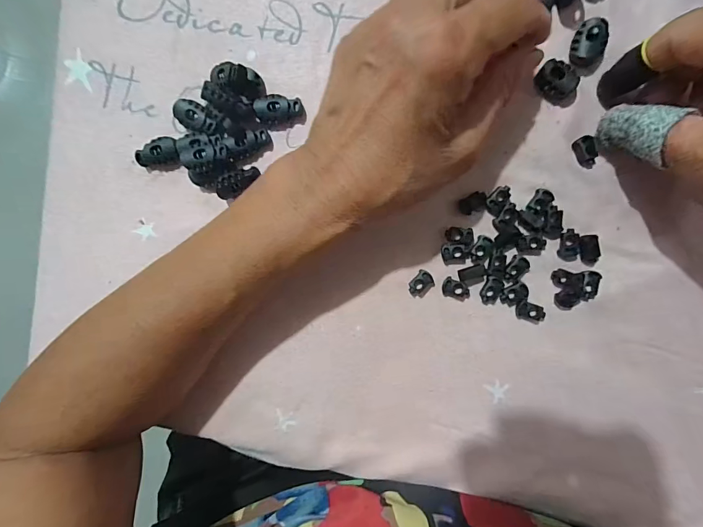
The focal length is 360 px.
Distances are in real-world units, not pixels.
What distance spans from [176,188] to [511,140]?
21.2 cm

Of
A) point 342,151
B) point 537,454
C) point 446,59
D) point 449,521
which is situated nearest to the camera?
point 446,59

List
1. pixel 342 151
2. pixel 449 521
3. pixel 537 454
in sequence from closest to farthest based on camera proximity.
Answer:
pixel 342 151, pixel 449 521, pixel 537 454

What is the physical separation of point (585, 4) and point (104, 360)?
1.051ft

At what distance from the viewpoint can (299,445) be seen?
0.242 metres

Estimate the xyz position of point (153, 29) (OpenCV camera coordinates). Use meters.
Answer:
(-0.125, -0.148, 0.229)

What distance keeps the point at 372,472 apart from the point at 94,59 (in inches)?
12.70

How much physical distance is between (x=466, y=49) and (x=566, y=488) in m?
0.247

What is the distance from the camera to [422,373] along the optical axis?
0.227 m

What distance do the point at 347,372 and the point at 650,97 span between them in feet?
0.751

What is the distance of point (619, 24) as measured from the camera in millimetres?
201

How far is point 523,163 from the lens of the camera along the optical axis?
21.4cm

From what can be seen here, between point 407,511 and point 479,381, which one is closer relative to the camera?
point 407,511

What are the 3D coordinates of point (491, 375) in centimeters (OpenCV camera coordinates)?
(8.6, 6.9, 22.3)

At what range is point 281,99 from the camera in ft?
0.717

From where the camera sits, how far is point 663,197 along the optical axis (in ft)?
0.681

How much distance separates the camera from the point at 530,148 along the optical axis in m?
0.214

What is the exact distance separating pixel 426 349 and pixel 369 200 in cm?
10.9

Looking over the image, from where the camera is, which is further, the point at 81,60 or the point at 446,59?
the point at 81,60

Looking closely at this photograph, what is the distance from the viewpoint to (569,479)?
0.219m

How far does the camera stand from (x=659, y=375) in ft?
0.684

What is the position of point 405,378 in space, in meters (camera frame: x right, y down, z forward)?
(0.034, 0.073, 0.229)

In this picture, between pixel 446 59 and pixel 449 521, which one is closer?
pixel 446 59
